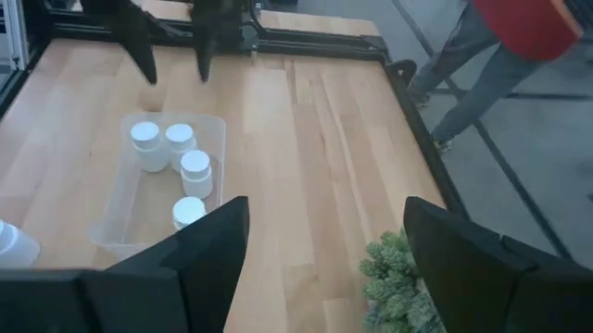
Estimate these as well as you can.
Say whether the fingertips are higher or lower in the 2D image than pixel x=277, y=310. Higher.
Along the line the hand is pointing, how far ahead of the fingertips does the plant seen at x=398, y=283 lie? 5.9 inches.
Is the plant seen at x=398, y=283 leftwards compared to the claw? No.
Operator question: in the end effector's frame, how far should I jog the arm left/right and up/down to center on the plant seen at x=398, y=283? 3.8 inches to the right and 6.6 inches down.
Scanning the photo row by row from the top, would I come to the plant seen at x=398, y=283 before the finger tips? No.
